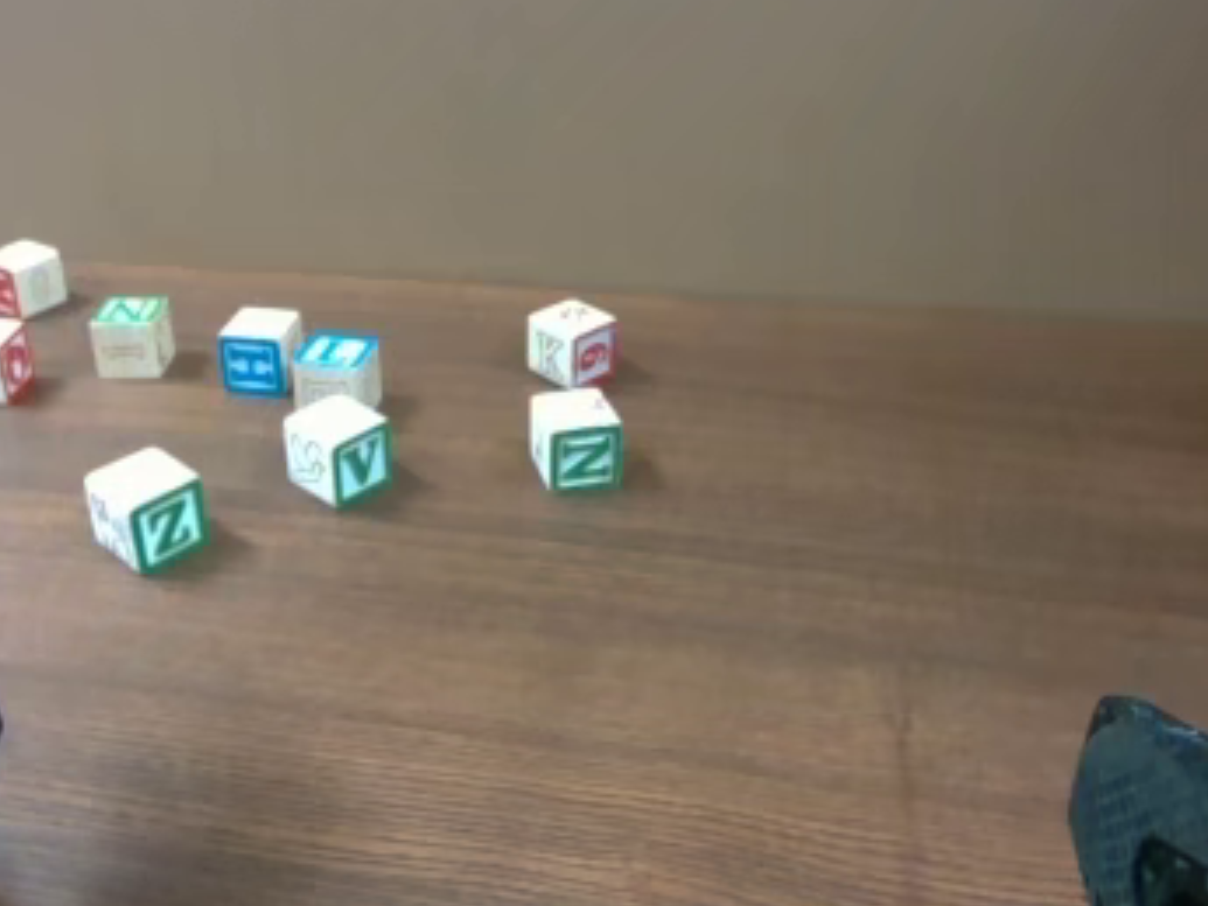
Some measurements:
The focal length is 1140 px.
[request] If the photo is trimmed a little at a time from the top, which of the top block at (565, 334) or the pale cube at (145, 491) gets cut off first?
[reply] The top block.
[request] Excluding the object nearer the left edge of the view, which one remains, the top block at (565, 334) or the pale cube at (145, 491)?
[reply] The top block.
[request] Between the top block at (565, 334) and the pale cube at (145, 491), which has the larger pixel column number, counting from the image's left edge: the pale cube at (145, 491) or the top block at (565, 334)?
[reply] The top block.
